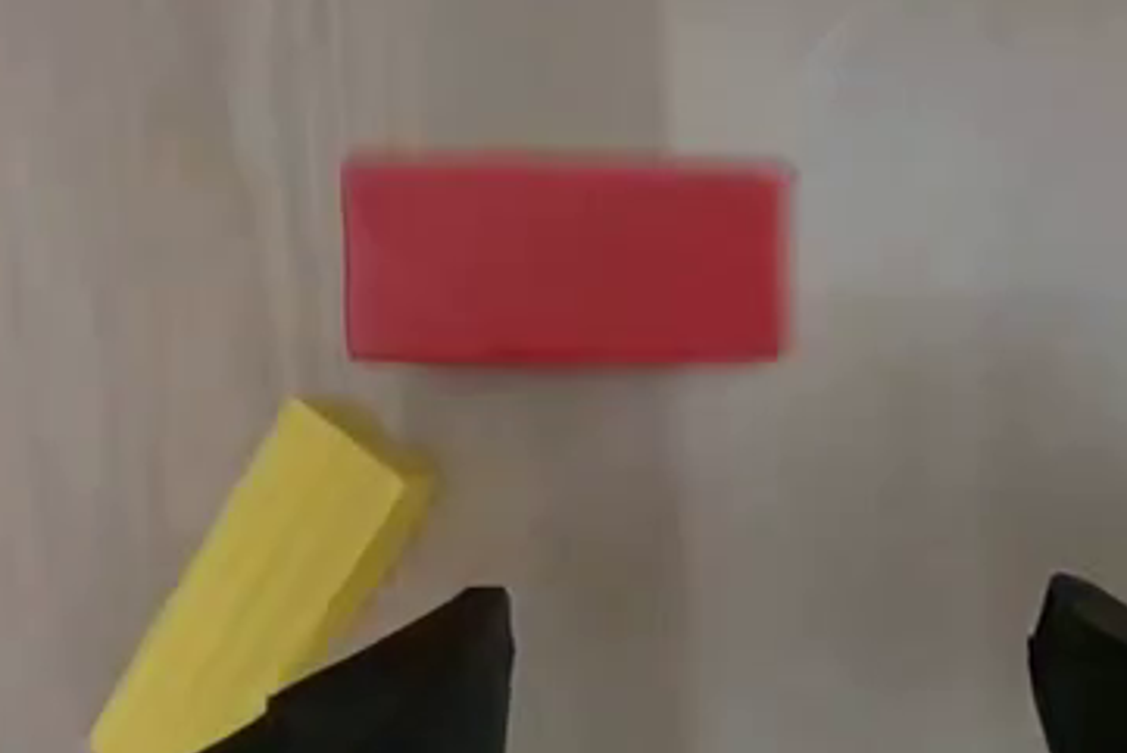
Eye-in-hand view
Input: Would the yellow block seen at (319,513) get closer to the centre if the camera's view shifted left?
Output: Yes
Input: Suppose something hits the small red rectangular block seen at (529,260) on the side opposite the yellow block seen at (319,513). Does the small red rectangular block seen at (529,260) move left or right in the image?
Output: Left
